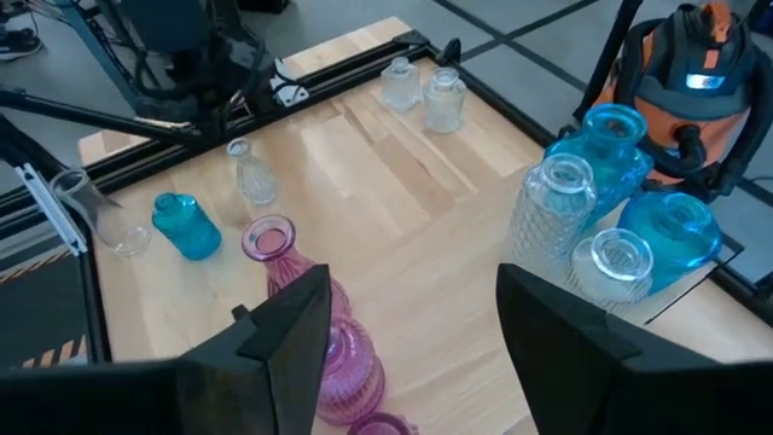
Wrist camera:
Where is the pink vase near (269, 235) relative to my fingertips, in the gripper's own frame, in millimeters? 85 mm to the left, 46 mm down, 137 mm forward.
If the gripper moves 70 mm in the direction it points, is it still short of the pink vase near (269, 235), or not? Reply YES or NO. YES.
